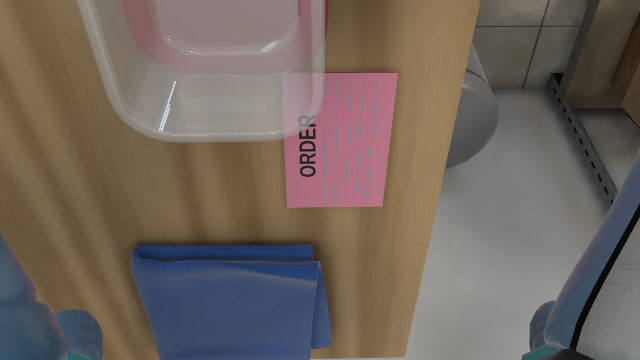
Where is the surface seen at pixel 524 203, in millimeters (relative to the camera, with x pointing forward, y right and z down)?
(1220, 419, 48)

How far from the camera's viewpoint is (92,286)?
1.788ft

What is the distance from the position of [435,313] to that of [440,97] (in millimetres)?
699

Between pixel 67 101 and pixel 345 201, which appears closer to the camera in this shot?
pixel 67 101

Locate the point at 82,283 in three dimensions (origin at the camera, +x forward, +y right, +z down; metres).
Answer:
(0.541, -0.216, 0.094)

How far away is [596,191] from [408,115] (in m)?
0.98

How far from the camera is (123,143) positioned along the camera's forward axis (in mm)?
426

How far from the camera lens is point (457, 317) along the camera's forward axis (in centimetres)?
102.4

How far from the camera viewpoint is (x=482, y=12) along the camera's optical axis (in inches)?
53.30

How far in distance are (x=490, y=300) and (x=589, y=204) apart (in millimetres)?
344

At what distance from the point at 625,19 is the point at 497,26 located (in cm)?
26.5

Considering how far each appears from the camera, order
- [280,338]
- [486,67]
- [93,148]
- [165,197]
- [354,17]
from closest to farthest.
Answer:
[354,17] → [93,148] → [165,197] → [280,338] → [486,67]

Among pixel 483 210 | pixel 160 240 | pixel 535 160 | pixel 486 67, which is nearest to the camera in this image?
pixel 160 240

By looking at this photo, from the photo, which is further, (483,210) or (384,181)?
(483,210)

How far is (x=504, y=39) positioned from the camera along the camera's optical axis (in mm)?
1404

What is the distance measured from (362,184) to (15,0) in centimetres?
26.1

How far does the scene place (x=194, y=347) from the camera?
58.5 cm

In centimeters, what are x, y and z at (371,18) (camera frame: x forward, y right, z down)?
(36.2, 3.1, -9.8)

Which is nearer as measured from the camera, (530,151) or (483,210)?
(483,210)

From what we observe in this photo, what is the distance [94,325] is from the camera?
6.20 inches

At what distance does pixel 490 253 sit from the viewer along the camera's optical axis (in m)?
1.13

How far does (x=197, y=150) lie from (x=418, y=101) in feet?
0.53

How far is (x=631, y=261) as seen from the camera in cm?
4.7
